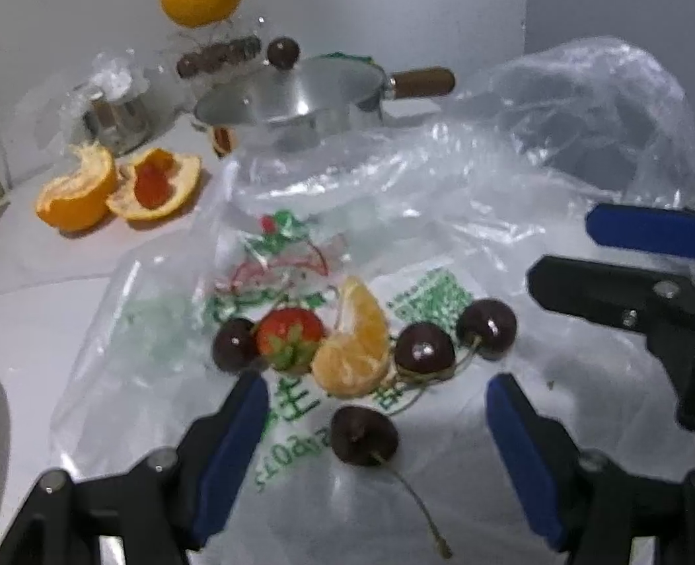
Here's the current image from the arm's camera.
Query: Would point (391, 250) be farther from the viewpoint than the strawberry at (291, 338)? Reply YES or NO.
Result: YES.
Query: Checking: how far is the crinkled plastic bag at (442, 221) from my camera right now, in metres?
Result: Approximately 0.220 metres.
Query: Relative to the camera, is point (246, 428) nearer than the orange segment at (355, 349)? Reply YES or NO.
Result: YES.
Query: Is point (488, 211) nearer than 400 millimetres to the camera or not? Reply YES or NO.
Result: YES.
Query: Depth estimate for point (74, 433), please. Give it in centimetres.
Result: Approximately 13.7 centimetres.
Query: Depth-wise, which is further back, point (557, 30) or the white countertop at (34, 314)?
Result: Point (557, 30).
